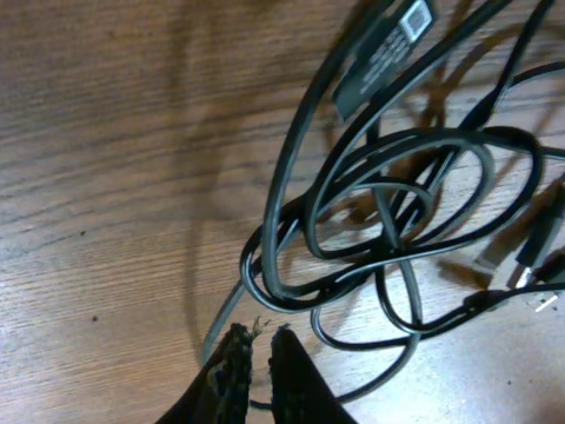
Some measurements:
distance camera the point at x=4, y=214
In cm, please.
11.6 centimetres.
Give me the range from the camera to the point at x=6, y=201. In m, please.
0.114 metres.
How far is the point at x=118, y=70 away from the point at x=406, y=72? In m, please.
0.086 metres.
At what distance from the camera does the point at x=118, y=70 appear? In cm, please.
10.4 centimetres.
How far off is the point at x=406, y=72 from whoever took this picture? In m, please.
0.121 metres.
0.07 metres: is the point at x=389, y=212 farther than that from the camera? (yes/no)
Yes.
